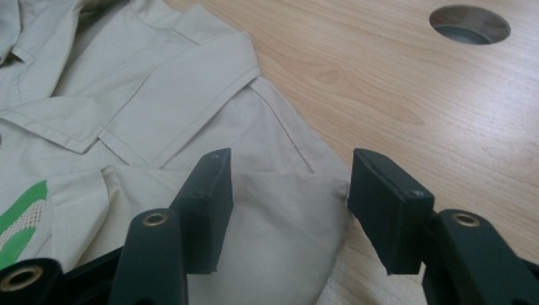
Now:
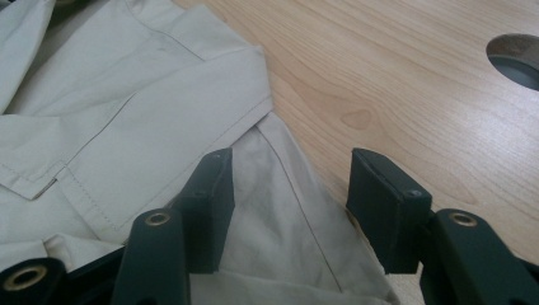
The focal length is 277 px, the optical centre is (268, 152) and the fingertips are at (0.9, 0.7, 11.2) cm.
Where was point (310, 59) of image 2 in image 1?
[288, 38]
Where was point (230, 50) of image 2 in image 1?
[223, 36]
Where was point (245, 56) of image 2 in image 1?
[236, 39]
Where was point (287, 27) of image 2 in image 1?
[267, 17]
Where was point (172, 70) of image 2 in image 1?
[179, 55]
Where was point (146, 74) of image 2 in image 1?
[159, 60]
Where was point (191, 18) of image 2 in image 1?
[190, 16]
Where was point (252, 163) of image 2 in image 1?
[248, 110]
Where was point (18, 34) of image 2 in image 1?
[53, 41]
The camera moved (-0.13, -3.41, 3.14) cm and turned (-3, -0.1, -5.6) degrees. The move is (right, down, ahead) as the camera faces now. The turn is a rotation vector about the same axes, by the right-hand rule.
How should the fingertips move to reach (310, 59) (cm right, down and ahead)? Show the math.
Match in image 1: (288, 38)
Lens distortion: small
Corrected for the turn = (288, 38) rotated by (3, 0.1, 5.6) degrees = (301, 23)
Disparity in y = 23 - 59 = -36 px
Pixels from centre = 23 - 152 = -129 px
Depth = (focal length * move down - pixels from centre * move ahead) / disparity = (277 * (-3.41) - (-129) * 3.14) / (-36) = (-944.57 - (-405.06)) / (-36) = -539.51 / (-36) = 15.0 cm
Right of the camera = (x - centre x) * depth / focal length = (310 - 268) * 15.0 / 277 = 2.3 cm
Down from the camera = (y - centre y) * depth / focal length = (59 - 152) * 15.0 / 277 = -5.0 cm
From the fingertips = (right, down, depth) - fingertips = (2.3, -5.0, 15.0) - (0.9, 0.7, 11.2) = (1.4, -5.7, 3.8) cm
Would closing now pinch that exact spot? no
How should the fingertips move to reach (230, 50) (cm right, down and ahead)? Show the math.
Match in image 1: (223, 36)
Lens distortion: small
Corrected for the turn = (223, 36) rotated by (3, 0.1, 5.6) degrees = (235, 15)
Disparity in y = 15 - 50 = -35 px
Pixels from centre = 15 - 152 = -137 px
Depth = (focal length * move down - pixels from centre * move ahead) / disparity = (277 * (-3.41) - (-137) * 3.14) / (-35) = (-944.57 - (-430.18)) / (-35) = -514.39 / (-35) = 14.7 cm
Right of the camera = (x - centre x) * depth / focal length = (230 - 268) * 14.7 / 277 = -2.0 cm
Down from the camera = (y - centre y) * depth / focal length = (50 - 152) * 14.7 / 277 = -5.4 cm
From the fingertips = (right, down, depth) - fingertips = (-2.0, -5.4, 14.7) - (0.9, 0.7, 11.2) = (-2.9, -6.1, 3.5) cm
Would closing now pinch that exact spot? no
